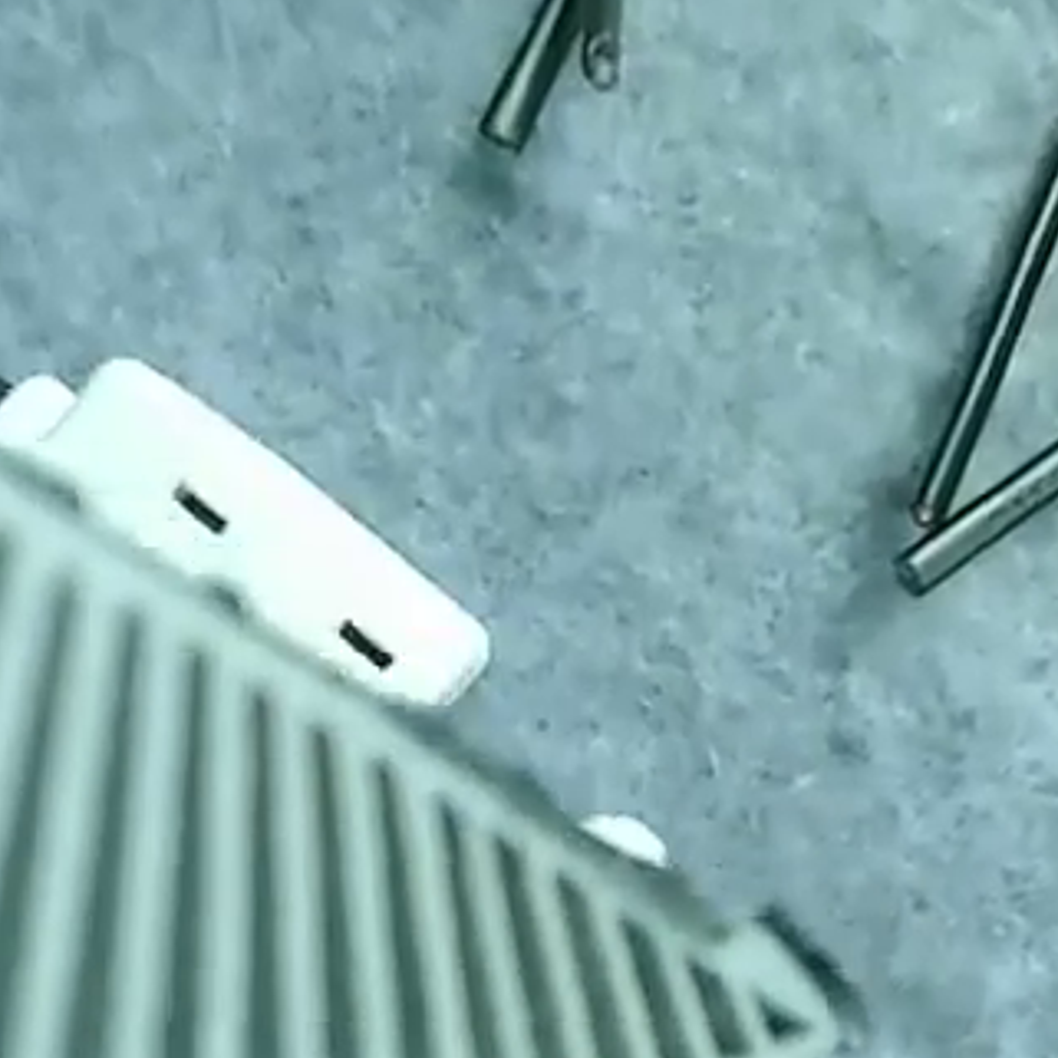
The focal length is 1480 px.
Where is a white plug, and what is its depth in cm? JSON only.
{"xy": [149, 456], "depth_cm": 14.9}
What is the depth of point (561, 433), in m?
0.170
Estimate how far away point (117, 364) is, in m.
0.150
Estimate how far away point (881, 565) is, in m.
0.172
